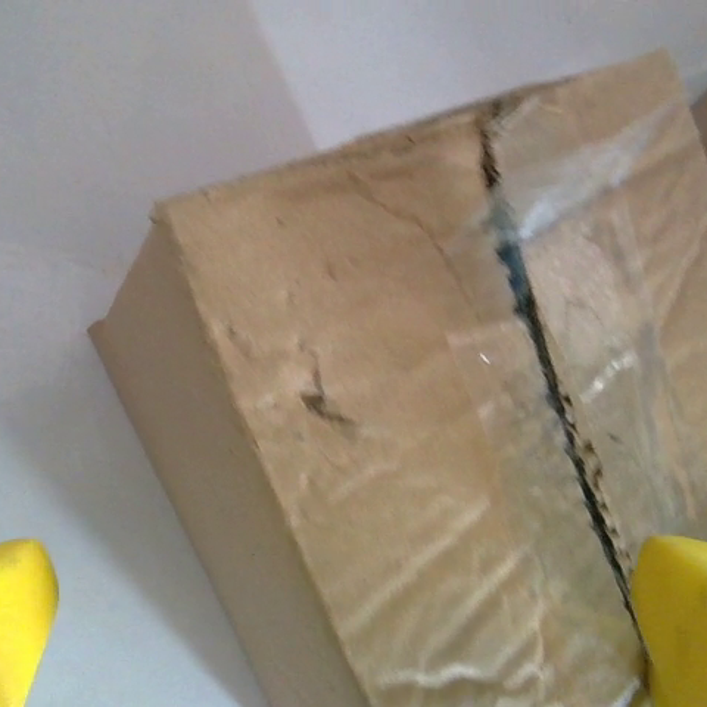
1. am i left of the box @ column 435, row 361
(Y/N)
Y
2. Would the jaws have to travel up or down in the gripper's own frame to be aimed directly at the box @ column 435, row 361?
up
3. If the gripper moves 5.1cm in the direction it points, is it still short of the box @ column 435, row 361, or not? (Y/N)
N
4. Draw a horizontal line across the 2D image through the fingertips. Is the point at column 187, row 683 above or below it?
below
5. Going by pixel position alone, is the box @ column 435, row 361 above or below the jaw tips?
above
